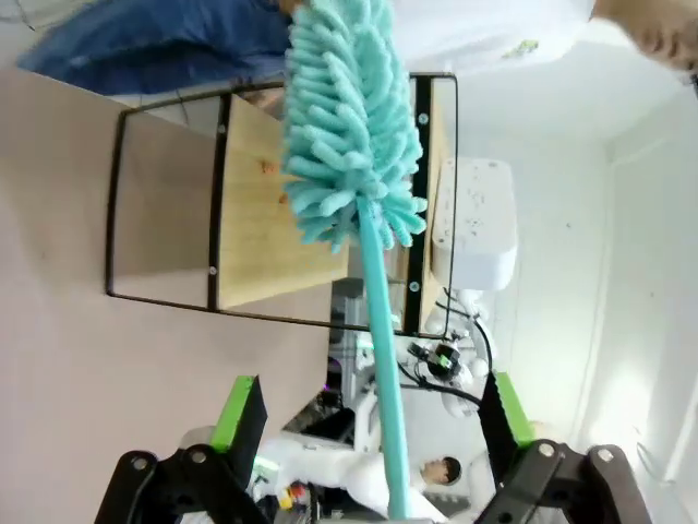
**Ranking the surface at column 139, row 357 and the surface at column 520, row 118 by distance from the camera, which comes out farther?**
the surface at column 520, row 118

**Estimate how far from the lens the surface at column 152, row 229 is. A rough figure will do.**
about 18in

**Is it the surface at column 469, row 246 or the surface at column 493, row 306 that's closer to the camera?**
the surface at column 469, row 246

**What's the camera depth reading for the surface at column 33, row 197? A rough figure will do.**
about 11in

**How far off is the surface at column 539, row 451 from whoever took this picture? A rough figure will do.**
about 3in

**Using depth, how far is the surface at column 33, row 197 from the surface at column 152, row 229? A rough figure will do.**
about 7in

